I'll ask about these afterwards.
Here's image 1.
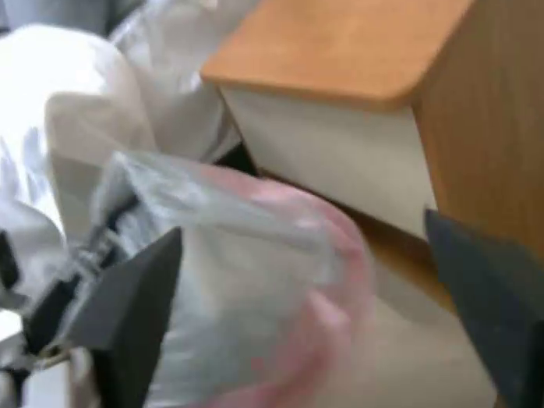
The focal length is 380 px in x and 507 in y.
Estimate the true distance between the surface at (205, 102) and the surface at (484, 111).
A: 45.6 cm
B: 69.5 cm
A
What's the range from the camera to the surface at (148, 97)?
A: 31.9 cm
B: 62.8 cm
B
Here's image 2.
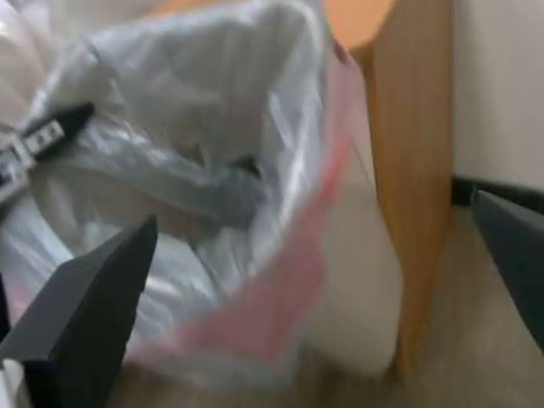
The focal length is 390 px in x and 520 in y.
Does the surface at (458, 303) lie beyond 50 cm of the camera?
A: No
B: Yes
B
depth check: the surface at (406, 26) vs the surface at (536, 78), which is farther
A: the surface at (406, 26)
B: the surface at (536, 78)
B
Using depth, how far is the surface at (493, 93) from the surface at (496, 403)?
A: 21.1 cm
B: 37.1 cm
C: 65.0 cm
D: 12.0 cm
B
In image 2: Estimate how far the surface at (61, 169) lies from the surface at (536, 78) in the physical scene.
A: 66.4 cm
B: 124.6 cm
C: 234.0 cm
A
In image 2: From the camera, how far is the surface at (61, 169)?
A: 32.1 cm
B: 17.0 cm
A
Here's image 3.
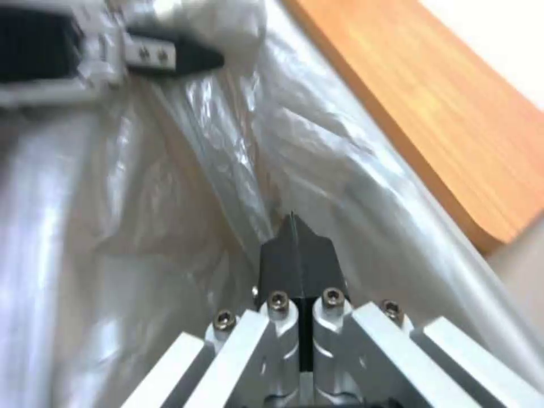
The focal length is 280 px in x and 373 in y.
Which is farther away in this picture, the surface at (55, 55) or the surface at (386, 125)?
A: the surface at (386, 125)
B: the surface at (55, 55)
A
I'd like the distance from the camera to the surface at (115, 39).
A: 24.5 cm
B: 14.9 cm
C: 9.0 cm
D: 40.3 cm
B
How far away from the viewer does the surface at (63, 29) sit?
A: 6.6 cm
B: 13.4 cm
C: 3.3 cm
B
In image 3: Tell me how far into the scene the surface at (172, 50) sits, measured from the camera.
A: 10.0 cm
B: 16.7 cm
B
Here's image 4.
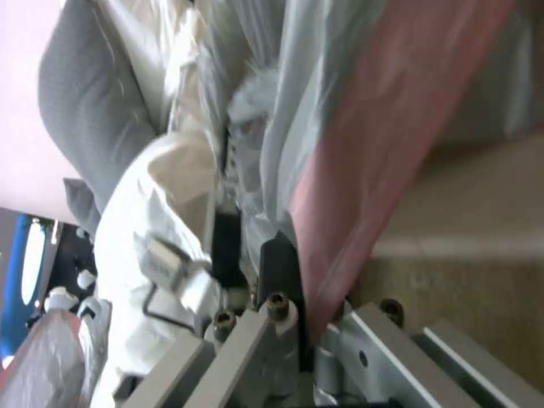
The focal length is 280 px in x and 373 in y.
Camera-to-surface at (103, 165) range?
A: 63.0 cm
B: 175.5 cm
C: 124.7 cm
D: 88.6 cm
A
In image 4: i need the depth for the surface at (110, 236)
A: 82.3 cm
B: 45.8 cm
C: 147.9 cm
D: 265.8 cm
B
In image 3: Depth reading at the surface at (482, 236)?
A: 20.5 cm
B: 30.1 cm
A
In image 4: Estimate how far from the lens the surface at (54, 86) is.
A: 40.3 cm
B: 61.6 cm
B
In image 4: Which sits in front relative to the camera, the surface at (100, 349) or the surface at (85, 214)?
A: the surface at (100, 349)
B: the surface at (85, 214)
A
